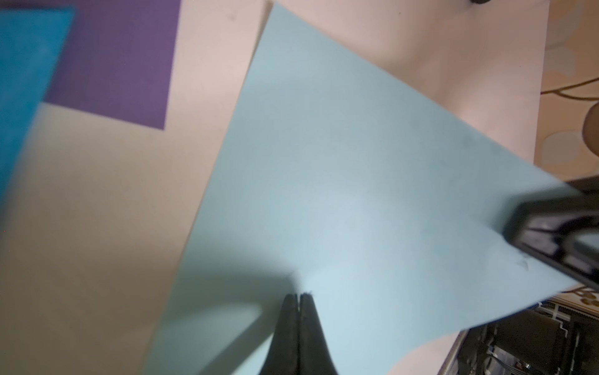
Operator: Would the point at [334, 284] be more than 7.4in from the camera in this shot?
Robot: No.
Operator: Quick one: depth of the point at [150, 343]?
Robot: Approx. 2.7in.
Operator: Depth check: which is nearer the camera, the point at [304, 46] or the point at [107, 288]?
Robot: The point at [107, 288].
